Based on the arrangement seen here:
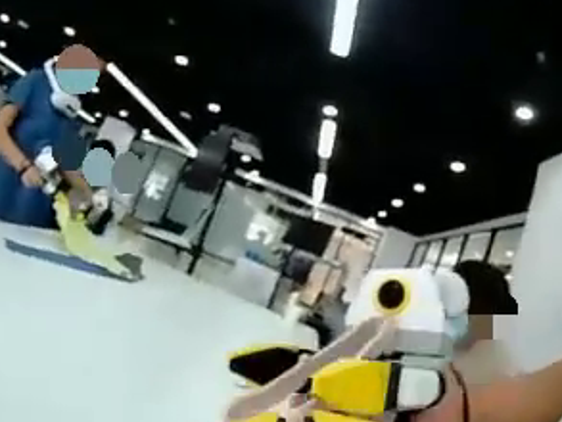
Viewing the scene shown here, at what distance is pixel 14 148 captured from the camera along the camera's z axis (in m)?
1.246

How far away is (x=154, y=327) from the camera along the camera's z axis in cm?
95.8

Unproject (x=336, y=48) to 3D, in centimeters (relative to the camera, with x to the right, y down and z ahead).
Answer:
(40.8, -120.1, 282.5)

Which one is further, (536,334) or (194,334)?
(536,334)

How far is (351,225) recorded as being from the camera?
5.840m

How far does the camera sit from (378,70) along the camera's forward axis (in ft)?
10.767

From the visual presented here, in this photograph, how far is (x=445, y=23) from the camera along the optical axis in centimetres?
241.3

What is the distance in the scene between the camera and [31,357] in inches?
20.05

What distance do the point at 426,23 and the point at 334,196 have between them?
356.0 centimetres

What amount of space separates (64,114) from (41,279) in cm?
84.8

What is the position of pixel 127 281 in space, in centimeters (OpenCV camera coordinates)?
(-52.3, 23.5, 130.1)

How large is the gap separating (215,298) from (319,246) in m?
2.668

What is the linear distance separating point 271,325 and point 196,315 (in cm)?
46.2

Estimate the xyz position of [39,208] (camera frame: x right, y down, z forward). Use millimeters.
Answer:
(-947, -18, 1394)

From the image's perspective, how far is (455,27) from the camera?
2.402m

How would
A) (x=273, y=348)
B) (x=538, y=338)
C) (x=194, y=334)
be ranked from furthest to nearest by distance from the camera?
(x=538, y=338) > (x=194, y=334) > (x=273, y=348)

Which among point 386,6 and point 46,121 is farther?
point 386,6

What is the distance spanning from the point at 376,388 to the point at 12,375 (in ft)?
1.655

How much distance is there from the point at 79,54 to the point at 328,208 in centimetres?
476.4

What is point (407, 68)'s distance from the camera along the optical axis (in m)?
3.094

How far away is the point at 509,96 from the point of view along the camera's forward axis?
2771 millimetres

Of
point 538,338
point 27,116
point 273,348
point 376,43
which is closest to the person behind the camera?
point 273,348

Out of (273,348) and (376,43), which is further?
(376,43)
